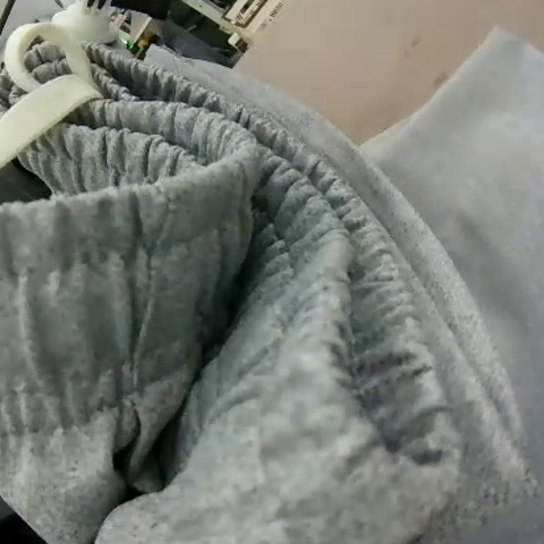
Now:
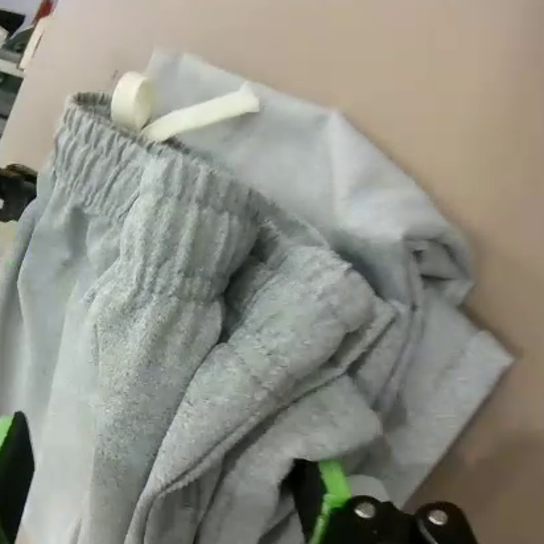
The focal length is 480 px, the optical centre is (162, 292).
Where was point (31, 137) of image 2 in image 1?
[273, 75]
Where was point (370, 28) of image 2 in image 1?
out of view
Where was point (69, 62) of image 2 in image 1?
[339, 13]
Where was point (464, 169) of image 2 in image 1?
out of view
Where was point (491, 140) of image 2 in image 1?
out of view
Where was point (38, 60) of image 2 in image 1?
[290, 3]
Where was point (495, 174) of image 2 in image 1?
out of view
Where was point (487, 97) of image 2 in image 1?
out of view
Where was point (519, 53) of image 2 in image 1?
out of view
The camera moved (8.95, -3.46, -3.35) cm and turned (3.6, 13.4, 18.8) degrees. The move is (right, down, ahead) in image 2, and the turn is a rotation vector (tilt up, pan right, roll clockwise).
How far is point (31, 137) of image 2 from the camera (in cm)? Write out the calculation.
In image 1: (273, 75)
Lens distortion: too large to triangulate
Depth by eye ≈ 56.0 cm
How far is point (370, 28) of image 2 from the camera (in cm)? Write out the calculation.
In image 1: out of view, so can't triangulate
Depth by eye ≈ 18.1 cm
